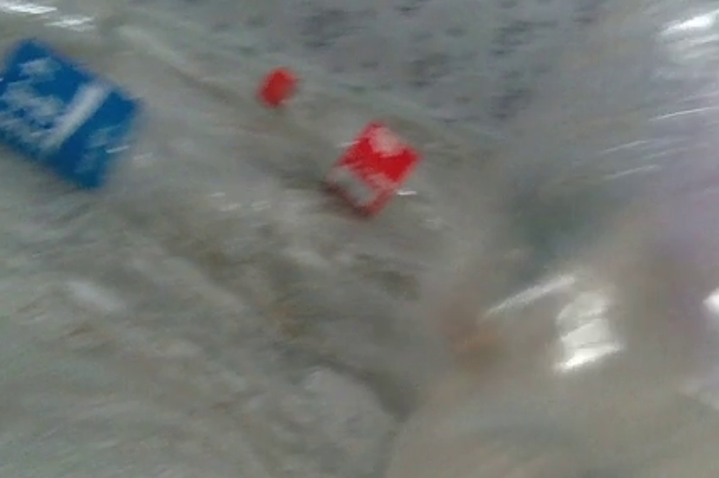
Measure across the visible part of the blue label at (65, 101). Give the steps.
Real span ≈ 5.9 cm
Endpoints: (32, 160), (84, 69)
Apparent span = √((84 - 32)² + (160 - 69)²) = 105 px
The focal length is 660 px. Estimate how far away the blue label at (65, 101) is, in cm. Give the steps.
Depth = focal length · real span / apparent span = 660 · 5.9 / 105 = 37.1 cm
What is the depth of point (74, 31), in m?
0.46
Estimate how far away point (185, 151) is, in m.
0.47
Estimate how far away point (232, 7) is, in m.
0.55
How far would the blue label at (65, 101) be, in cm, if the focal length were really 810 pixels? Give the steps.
Depth = focal length · real span / apparent span = 810 · 5.9 / 105 = 45.5 cm
